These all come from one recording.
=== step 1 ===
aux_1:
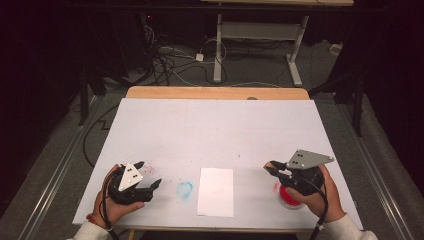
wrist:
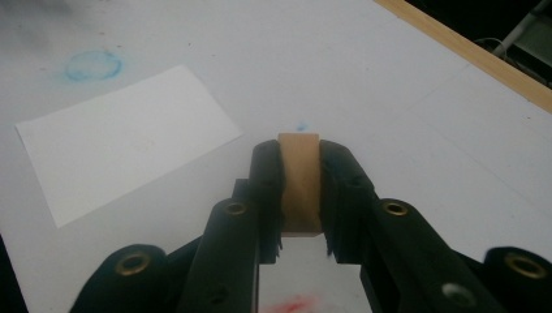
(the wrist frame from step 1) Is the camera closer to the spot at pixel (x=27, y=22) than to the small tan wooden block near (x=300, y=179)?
No
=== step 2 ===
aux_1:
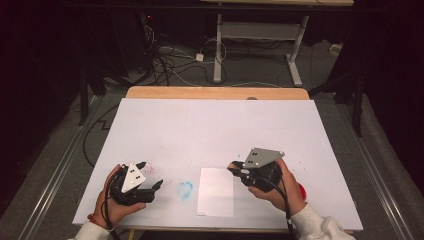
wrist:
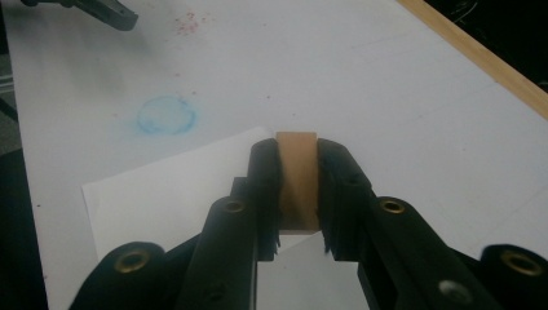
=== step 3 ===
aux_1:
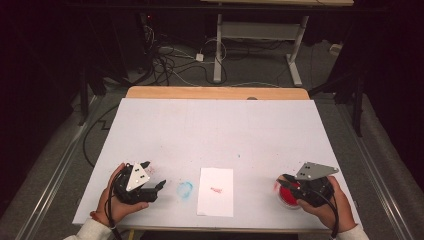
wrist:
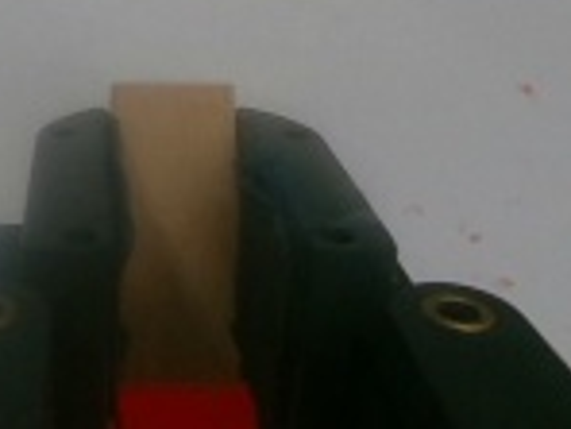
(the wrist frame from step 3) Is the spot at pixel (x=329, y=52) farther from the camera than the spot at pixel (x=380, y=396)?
Yes
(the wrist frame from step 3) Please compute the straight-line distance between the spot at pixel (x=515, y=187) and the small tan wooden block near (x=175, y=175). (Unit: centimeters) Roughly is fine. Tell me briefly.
Best guess: 13 cm.
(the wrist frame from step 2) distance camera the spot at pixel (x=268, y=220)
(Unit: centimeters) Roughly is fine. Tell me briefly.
8 cm.
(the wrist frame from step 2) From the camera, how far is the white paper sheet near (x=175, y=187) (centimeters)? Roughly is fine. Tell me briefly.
21 cm.
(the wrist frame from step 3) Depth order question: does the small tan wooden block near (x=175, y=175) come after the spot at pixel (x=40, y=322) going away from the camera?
Yes
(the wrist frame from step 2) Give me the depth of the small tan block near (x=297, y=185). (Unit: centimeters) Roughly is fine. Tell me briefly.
I'd say 10 cm.
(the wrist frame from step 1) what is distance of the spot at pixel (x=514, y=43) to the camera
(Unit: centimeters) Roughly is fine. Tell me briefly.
The camera is 125 cm from the spot at pixel (x=514, y=43).
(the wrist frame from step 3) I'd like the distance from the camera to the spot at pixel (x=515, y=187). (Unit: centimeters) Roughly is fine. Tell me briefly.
I'd say 21 cm.
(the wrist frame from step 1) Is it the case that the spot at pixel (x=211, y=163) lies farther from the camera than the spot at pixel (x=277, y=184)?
Yes
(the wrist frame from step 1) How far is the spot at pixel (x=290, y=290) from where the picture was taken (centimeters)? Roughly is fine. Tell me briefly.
It's 18 cm away.
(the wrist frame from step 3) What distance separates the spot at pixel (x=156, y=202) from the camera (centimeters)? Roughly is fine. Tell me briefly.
About 10 cm.
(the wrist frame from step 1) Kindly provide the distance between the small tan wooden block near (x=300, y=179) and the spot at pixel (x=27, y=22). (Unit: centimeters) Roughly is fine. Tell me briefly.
Close to 36 cm.
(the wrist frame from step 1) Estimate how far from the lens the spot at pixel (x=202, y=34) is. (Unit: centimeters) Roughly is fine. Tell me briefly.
Somewhere near 32 cm.
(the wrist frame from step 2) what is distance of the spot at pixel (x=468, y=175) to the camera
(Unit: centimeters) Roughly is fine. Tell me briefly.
I'd say 26 cm.
